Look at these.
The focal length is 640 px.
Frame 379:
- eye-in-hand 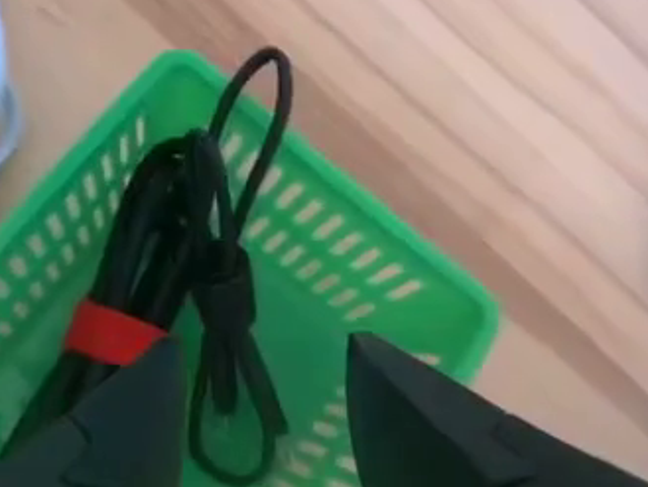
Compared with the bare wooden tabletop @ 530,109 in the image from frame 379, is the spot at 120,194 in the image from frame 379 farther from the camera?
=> No.
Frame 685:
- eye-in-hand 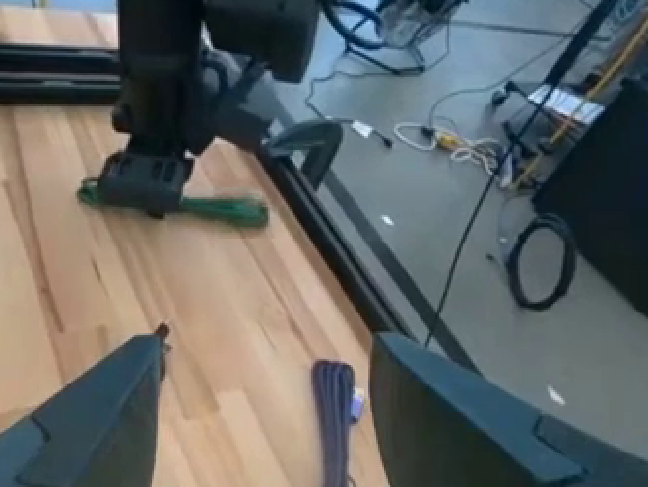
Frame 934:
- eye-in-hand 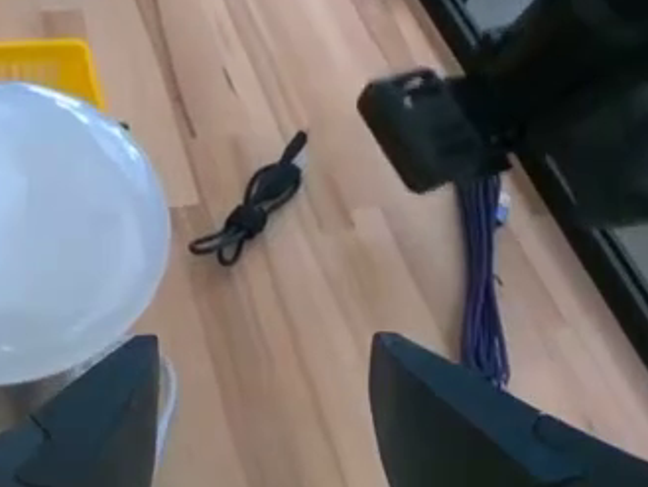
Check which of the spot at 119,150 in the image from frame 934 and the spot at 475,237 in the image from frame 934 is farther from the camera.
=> spot at 475,237 in the image from frame 934
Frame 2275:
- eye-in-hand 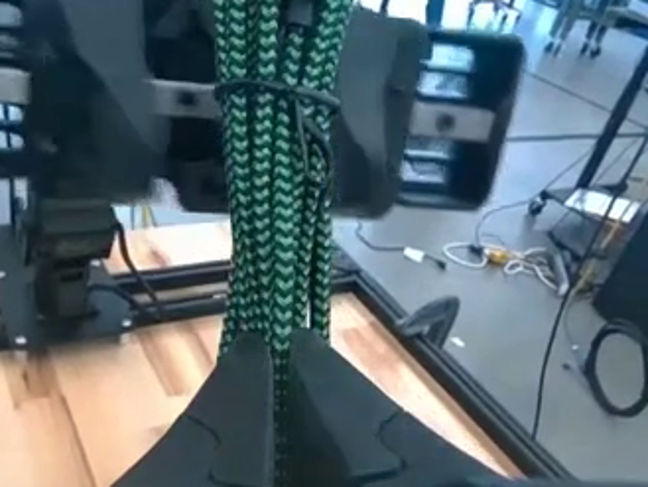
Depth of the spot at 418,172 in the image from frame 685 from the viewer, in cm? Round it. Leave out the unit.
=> 259
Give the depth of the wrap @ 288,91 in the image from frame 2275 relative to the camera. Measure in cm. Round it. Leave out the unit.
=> 11
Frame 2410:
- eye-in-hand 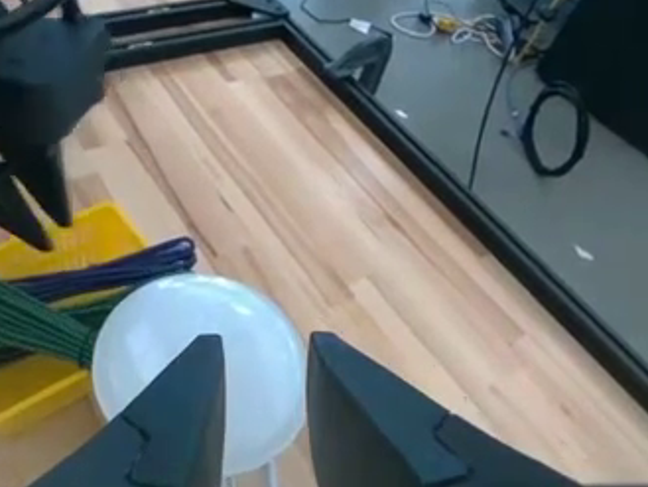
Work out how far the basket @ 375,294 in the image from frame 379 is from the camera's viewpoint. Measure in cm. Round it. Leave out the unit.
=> 19
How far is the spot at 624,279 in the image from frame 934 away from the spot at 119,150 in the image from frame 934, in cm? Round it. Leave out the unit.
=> 38
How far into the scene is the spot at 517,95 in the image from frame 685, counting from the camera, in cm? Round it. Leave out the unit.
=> 334
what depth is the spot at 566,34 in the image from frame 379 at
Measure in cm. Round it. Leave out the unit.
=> 28
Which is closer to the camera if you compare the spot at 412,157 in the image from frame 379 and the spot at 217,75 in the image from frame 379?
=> spot at 217,75 in the image from frame 379
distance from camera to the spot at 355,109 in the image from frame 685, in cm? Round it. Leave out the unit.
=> 277
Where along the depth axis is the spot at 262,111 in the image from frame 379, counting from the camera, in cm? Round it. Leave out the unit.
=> 16
